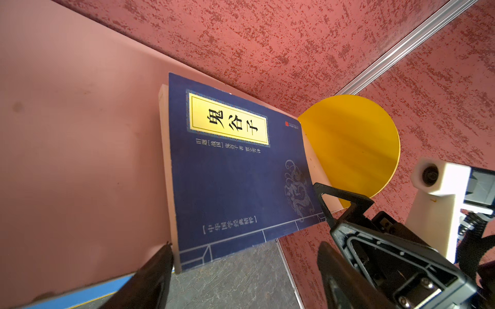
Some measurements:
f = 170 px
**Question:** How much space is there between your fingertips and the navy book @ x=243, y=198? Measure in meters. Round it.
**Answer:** 0.05

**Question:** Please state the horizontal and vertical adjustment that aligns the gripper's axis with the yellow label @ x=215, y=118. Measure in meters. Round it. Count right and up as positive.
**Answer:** -0.03, 0.04

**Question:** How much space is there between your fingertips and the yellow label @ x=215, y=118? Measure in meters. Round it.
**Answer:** 0.10

